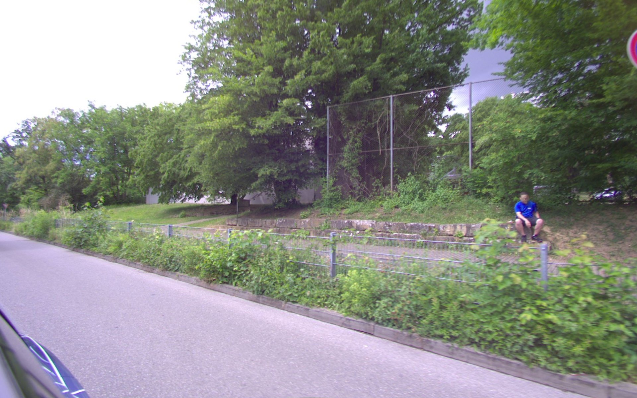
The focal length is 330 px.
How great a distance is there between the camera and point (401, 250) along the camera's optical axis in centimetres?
985

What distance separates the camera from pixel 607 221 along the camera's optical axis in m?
8.42

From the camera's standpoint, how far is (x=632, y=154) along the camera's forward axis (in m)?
7.83

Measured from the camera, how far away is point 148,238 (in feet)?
28.1

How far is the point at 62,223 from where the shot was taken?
1426 centimetres

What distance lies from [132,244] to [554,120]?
12.0m

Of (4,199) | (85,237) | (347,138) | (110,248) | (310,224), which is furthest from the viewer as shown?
(4,199)

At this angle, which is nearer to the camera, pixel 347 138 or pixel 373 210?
pixel 373 210

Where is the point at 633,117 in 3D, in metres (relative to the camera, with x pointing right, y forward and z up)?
(7.32, 7.57, 1.79)

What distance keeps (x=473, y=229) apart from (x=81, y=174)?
5456 cm

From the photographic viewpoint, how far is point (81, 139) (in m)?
44.6

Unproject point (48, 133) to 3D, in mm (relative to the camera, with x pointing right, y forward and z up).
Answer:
(-39007, 48694, 9271)

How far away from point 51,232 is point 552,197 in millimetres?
19532

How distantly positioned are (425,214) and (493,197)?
222cm

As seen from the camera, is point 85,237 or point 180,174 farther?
point 180,174

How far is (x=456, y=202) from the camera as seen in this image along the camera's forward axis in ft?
36.4

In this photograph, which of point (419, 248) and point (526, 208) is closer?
point (526, 208)

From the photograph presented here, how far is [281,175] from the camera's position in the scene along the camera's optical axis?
49.2ft

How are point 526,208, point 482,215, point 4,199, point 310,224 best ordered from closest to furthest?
point 526,208, point 482,215, point 310,224, point 4,199

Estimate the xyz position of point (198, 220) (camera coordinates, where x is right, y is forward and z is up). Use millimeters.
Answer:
(-8683, 25009, -1683)

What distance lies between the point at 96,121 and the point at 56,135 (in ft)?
19.3

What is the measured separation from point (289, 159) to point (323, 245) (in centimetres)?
565

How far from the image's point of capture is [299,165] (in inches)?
597
